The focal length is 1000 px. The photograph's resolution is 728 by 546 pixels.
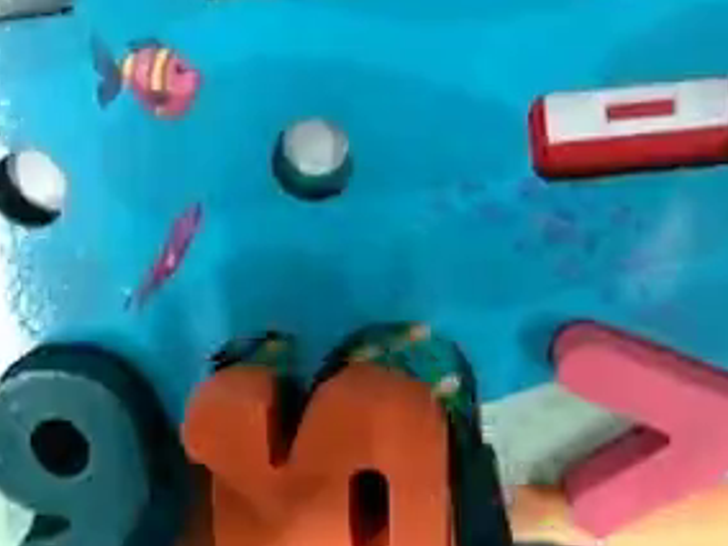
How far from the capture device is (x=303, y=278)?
15.9cm

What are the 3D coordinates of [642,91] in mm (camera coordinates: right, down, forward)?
(42, -27, 145)

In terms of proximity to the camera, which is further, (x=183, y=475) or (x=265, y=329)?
(x=265, y=329)

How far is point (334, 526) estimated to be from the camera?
0.154 m

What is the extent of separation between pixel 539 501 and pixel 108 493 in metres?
0.071

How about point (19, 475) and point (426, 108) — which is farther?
point (19, 475)

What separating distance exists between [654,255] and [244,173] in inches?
2.54

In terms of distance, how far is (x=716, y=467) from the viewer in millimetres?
157

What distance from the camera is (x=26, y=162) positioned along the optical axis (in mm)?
159

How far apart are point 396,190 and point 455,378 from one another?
1.22 inches

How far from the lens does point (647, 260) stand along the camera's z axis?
15.3cm

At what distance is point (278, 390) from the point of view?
0.503 feet

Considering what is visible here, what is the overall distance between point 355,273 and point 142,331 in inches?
1.44

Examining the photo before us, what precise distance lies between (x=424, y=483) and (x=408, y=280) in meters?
0.030

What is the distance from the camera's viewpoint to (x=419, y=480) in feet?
0.488

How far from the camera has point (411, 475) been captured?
0.488 feet

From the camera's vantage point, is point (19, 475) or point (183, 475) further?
point (19, 475)

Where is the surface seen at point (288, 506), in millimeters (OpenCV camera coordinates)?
(-11, 34, 154)

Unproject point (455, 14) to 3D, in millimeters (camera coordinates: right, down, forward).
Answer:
(13, -38, 142)

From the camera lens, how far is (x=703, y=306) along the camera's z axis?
15.5cm
